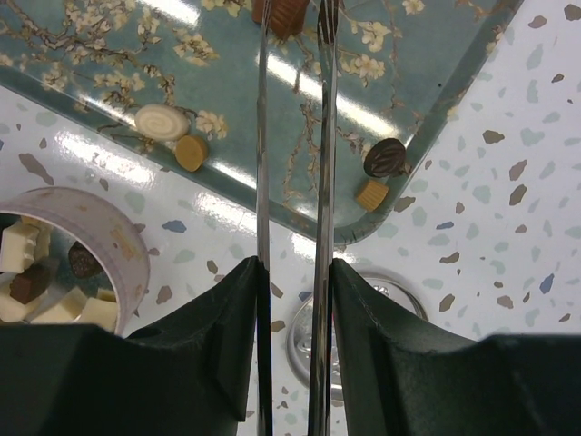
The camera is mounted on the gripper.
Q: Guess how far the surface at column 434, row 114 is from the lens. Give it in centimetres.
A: Maybe 28.2 centimetres.
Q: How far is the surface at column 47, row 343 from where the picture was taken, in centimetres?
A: I'd estimate 3.3 centimetres.
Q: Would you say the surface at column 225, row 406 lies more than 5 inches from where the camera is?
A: No.
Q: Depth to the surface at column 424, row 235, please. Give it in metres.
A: Close to 0.323 metres.
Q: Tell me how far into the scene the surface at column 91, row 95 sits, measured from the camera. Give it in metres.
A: Close to 0.262 metres.
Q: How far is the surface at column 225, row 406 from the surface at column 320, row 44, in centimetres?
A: approx 24.5 centimetres
